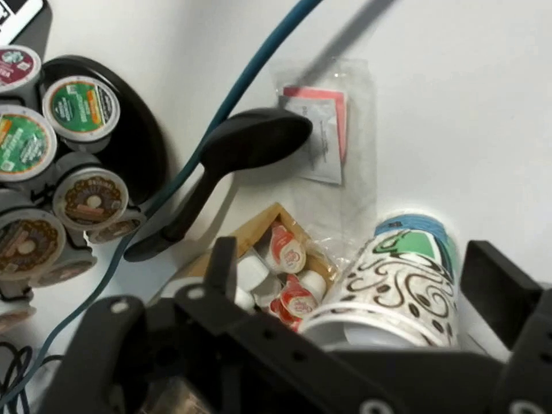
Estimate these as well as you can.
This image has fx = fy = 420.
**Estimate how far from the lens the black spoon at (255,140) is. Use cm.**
I'd say 28.2 centimetres.

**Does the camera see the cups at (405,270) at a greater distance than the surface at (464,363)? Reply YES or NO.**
YES

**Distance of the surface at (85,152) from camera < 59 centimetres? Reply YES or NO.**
YES

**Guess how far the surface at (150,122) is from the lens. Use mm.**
That's 348 millimetres.

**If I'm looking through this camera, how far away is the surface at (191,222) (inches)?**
Approximately 14.1 inches.

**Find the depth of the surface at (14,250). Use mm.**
Depth: 259 millimetres.

